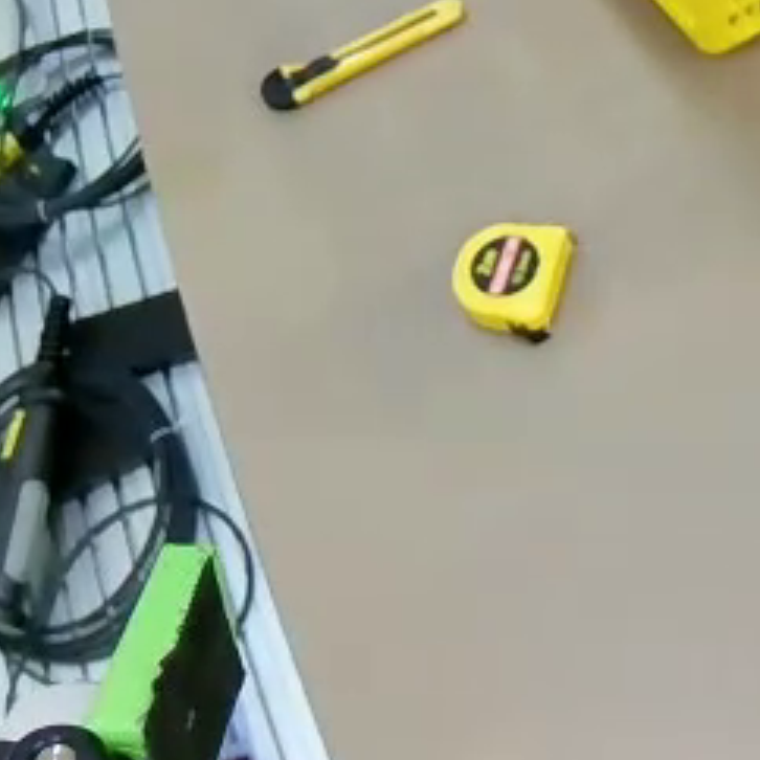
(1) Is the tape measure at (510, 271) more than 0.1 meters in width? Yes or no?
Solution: no
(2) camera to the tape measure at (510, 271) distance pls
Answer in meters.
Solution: 0.613
